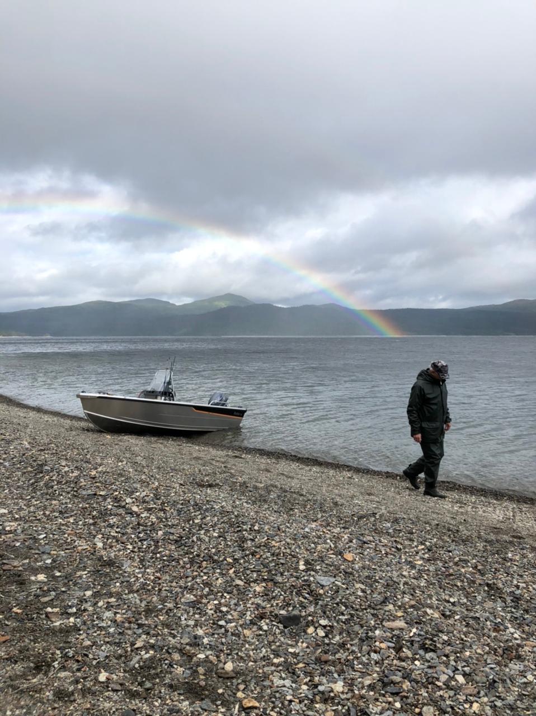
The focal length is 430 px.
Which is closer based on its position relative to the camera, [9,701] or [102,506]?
[9,701]

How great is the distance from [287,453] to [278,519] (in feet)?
32.7

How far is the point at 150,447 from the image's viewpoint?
15.3 metres

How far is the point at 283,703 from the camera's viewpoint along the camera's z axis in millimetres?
3457

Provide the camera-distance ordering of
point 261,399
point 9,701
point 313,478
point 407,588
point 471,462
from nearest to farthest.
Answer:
point 9,701, point 407,588, point 313,478, point 471,462, point 261,399

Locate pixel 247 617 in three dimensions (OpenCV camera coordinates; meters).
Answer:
(-0.22, 2.72, 4.56)

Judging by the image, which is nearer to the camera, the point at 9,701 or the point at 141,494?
the point at 9,701

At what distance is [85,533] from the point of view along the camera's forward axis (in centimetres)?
633

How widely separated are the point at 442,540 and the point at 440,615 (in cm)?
247

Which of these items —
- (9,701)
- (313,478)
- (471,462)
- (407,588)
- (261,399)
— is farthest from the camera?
(261,399)

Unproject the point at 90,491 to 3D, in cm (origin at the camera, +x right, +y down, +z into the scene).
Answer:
(-331, 250, 810)

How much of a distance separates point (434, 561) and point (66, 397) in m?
31.1

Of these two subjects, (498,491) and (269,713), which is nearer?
(269,713)

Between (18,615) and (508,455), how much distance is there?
17.8 meters

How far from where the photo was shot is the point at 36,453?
10.9 metres

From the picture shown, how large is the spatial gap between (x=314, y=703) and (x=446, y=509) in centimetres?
742

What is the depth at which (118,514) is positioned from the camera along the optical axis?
7102mm

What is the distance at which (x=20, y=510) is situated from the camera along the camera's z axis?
23.2 feet

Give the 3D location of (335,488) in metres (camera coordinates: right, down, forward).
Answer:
(1.77, 3.40, 11.30)

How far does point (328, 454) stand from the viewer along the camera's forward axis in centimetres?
1727

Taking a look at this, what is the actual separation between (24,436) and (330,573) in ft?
38.2

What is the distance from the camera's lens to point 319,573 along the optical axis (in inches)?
215

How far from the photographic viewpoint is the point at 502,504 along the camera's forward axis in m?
11.6
